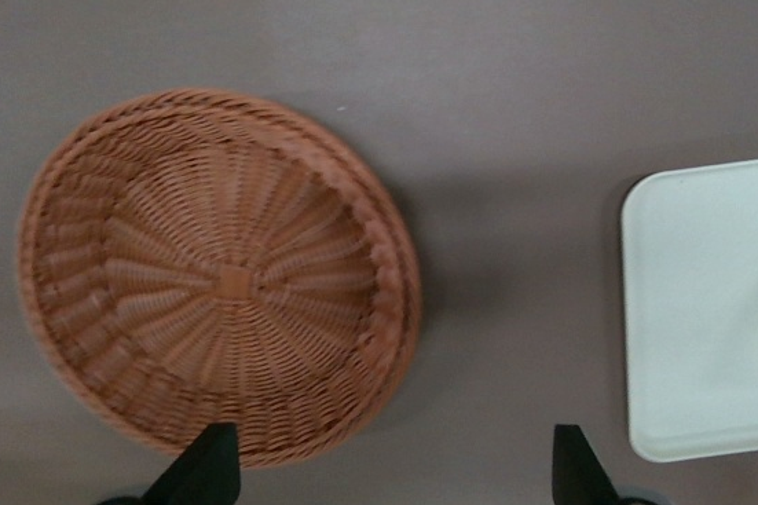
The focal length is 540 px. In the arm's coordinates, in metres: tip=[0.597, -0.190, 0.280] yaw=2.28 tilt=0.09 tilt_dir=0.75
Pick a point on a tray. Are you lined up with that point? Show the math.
Tray: pixel (699, 308)
Going straight down, the gripper lands at: (421, 238)
Error right in the picture: about 0.236 m
Error up in the picture: about -0.066 m
Picture right, in the arm's axes = (cos(yaw), sin(yaw)) = (cos(2.28), sin(2.28)) = (-0.651, 0.759)
Picture up, in the arm's axes = (-sin(yaw), cos(yaw)) = (-0.759, -0.651)
Move = error right * picture right + error up * picture up = 0.236 * (-0.651, 0.759) + (-0.066) * (-0.759, -0.651) = (-0.104, 0.222) m
Goal = tip + move = (0.597, -0.190) + (-0.104, 0.222) = (0.493, 0.032) m
Length of the move = sqrt((-0.104)^2 + 0.222^2) = 0.245 m
Lined up (within 0.02 m)? 0.245 >= 0.02, so no
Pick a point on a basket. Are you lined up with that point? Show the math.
Basket: pixel (218, 275)
Going straight down, the gripper lands at: (421, 238)
Error right in the picture: about -0.164 m
Error up in the picture: about -0.025 m
Picture right, in the arm's axes = (cos(yaw), sin(yaw)) = (cos(2.28), sin(2.28)) = (-0.651, 0.759)
Picture up, in the arm's axes = (-sin(yaw), cos(yaw)) = (-0.759, -0.651)
Move = error right * picture right + error up * picture up = -0.164 * (-0.651, 0.759) + (-0.025) * (-0.759, -0.651) = (0.126, -0.108) m
Goal = tip + move = (0.597, -0.190) + (0.126, -0.108) = (0.723, -0.298) m
Length of the move = sqrt(0.126^2 + (-0.108)^2) = 0.166 m
Lined up (within 0.02 m)? 0.166 >= 0.02, so no
